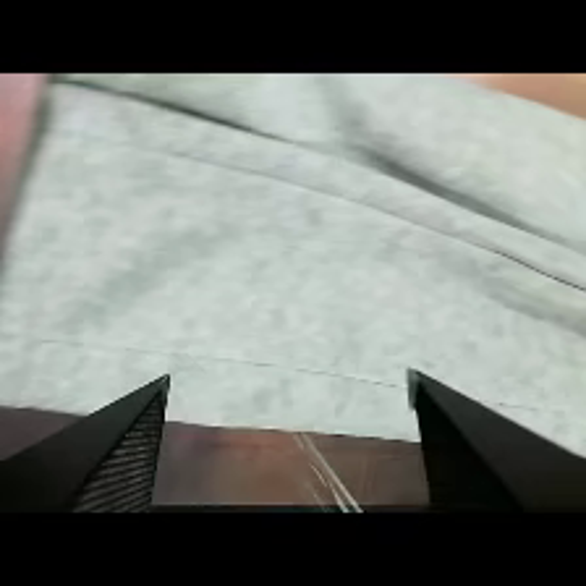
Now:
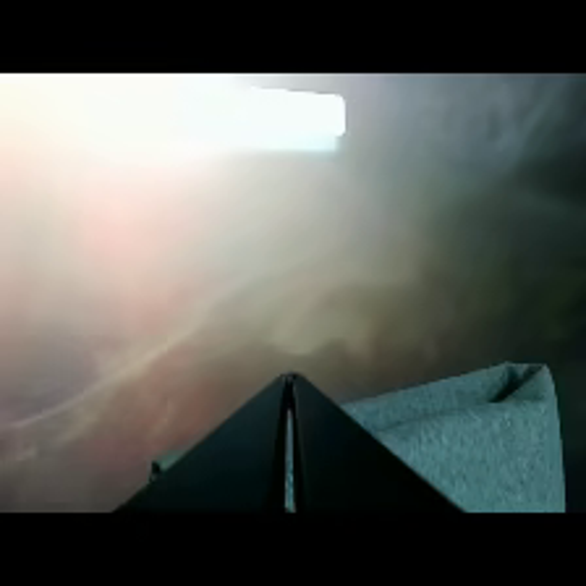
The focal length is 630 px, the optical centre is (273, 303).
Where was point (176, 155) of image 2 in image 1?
out of view
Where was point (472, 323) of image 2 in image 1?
out of view
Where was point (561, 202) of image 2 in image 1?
out of view
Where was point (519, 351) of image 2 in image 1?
out of view
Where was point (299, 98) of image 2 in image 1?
out of view
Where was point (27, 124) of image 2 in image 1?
out of view
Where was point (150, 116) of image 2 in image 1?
out of view
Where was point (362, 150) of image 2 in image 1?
out of view
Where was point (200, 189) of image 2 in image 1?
out of view
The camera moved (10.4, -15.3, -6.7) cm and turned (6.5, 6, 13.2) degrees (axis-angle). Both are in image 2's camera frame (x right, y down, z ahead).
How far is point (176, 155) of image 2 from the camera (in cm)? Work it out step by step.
Match in image 1: out of view, so can't triangulate
Depth by eye ≈ 38.5 cm
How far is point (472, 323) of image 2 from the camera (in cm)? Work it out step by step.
Match in image 1: out of view, so can't triangulate
Depth by eye ≈ 47.5 cm
